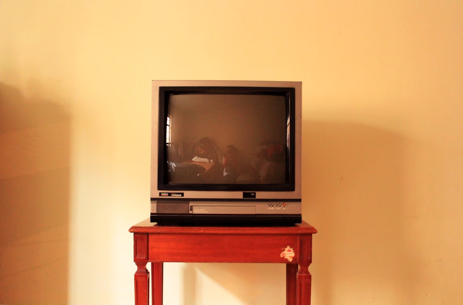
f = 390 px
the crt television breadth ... 0.50 m
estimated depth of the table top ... 1.25 m
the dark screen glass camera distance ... 1.33 m
